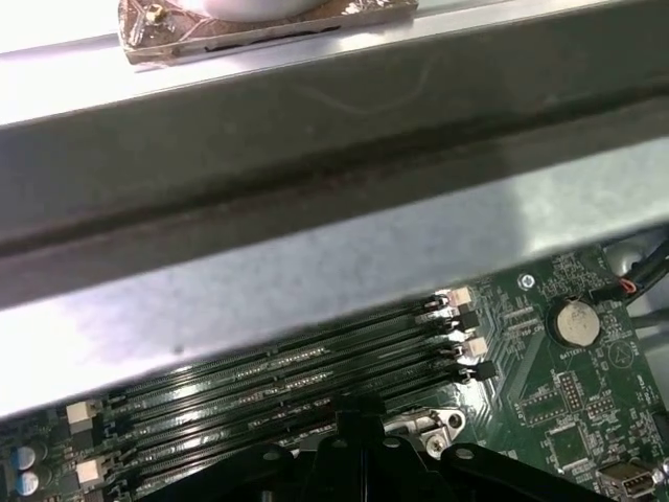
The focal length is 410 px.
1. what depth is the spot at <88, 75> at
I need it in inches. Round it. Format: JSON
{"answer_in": 8}
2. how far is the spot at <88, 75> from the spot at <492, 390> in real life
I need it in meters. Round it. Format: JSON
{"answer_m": 0.25}
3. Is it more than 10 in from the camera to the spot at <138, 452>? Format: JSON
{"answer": false}
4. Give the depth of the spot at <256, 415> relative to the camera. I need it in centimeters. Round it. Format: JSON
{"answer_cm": 17}
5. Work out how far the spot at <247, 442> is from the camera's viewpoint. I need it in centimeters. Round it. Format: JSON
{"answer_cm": 17}
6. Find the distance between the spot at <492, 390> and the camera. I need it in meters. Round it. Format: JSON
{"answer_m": 0.18}
